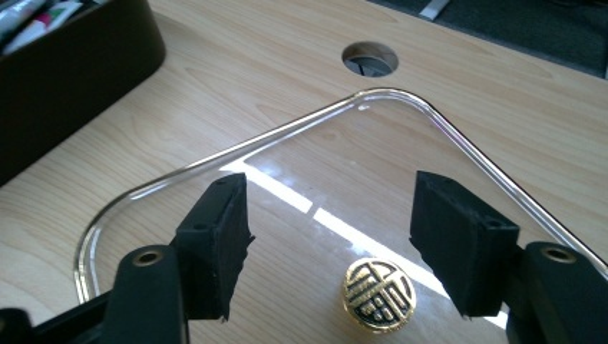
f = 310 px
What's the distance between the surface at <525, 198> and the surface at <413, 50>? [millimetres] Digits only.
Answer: 156
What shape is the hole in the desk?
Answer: Round
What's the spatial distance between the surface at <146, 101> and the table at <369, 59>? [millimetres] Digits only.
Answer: 191
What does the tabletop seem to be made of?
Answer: It seems to be made of light wood or a wood-look laminate.
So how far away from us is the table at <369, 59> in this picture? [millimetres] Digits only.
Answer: 282
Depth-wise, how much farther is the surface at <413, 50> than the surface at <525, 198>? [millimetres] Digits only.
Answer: 80
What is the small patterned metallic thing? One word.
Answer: Knob
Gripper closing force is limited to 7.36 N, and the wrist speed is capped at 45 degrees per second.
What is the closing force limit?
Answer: The closing force limit is 7.36 N.
